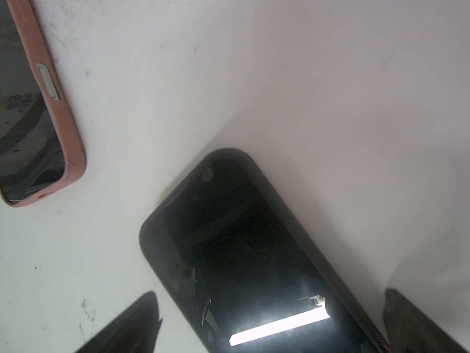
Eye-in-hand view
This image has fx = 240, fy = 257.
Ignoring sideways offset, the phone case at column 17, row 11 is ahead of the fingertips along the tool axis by 8.6cm.
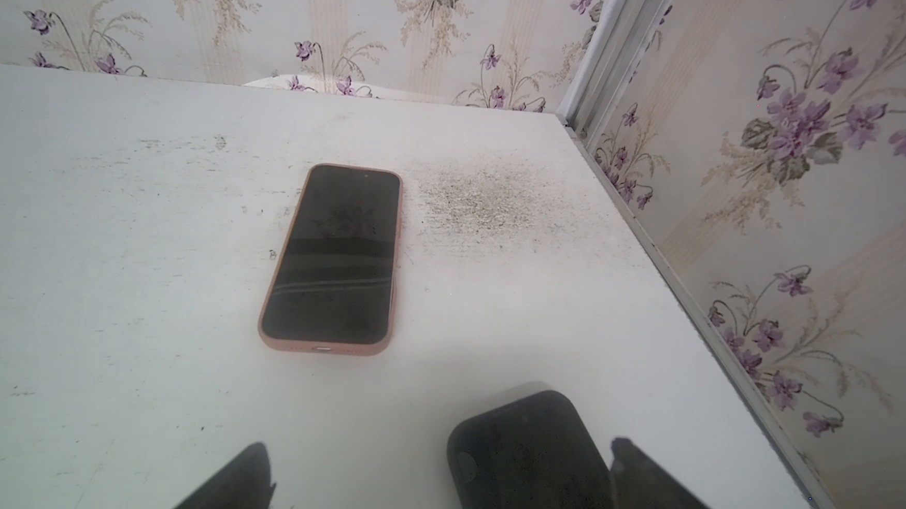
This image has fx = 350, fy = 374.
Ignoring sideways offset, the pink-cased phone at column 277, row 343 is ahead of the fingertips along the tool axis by 8.9cm.
